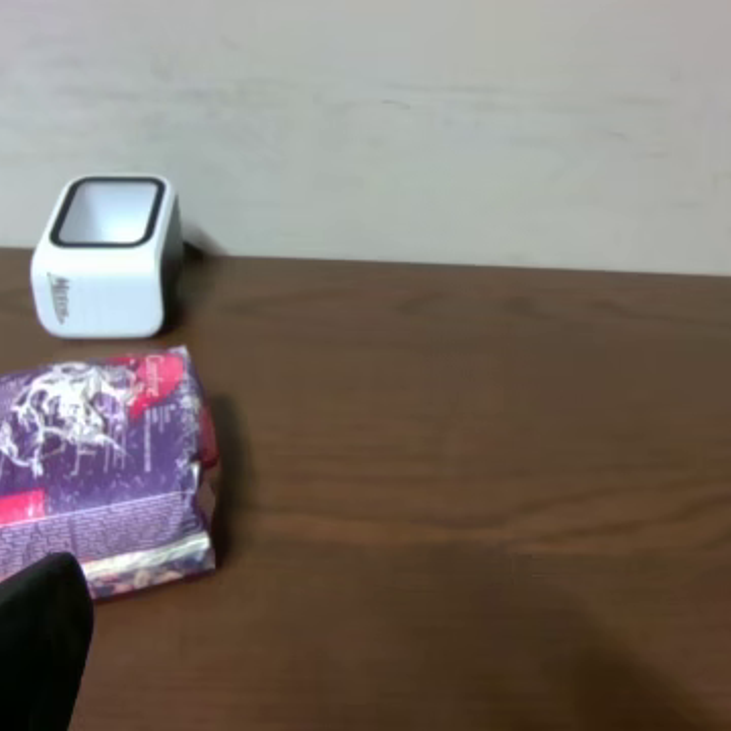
What forward distance along the gripper's pointing direction separates the fingertips from the purple box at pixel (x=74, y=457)?
A) 3.9cm
B) 8.0cm
C) 16.2cm
C) 16.2cm

For the purple box, what's the left/right correction for the gripper?
A) left 14.0cm
B) right 14.0cm
A) left 14.0cm

